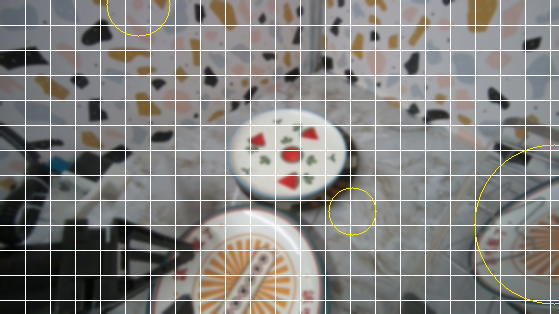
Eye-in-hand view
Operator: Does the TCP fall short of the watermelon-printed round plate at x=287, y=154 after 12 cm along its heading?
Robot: Yes
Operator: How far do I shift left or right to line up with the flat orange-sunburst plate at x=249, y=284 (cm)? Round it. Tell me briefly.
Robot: Probably 6 cm left.
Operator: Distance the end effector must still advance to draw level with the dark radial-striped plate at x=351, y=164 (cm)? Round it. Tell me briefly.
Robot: I'd say 28 cm.
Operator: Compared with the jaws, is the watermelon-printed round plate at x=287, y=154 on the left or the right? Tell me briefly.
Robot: Confirmed: left.
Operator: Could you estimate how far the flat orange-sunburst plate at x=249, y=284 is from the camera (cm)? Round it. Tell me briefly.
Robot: Close to 27 cm.
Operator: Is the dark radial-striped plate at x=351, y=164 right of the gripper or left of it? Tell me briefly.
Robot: For the dark radial-striped plate at x=351, y=164, it's right.
